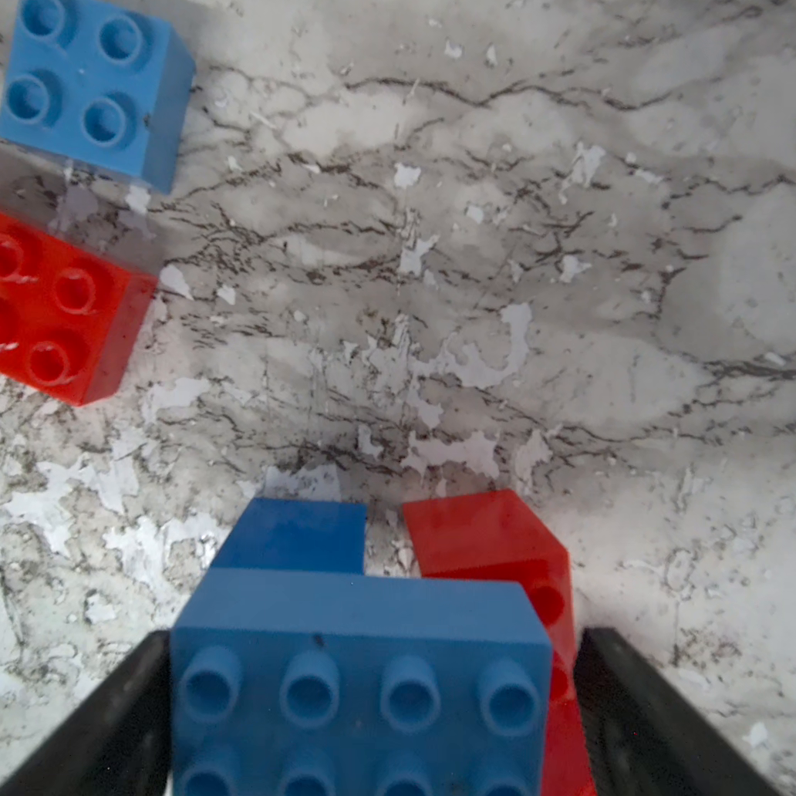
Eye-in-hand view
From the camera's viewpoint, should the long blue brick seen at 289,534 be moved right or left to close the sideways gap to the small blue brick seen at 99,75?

Left

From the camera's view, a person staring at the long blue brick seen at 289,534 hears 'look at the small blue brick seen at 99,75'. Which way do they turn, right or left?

Left

